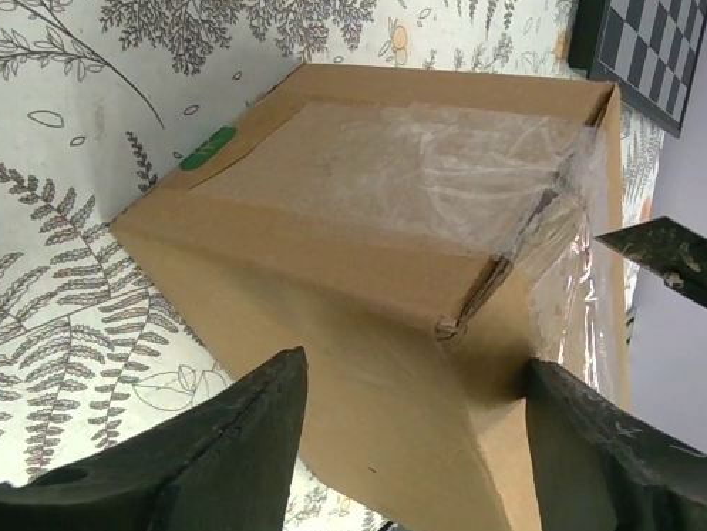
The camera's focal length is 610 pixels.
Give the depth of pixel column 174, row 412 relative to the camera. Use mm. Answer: roughly 222 mm
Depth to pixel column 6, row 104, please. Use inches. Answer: roughly 6.4 in
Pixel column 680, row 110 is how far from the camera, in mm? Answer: roughly 621 mm
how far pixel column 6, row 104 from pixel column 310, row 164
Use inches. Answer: roughly 2.9 in
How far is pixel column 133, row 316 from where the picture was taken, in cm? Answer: roughly 20.1 cm
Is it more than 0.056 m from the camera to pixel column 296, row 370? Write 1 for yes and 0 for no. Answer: 1
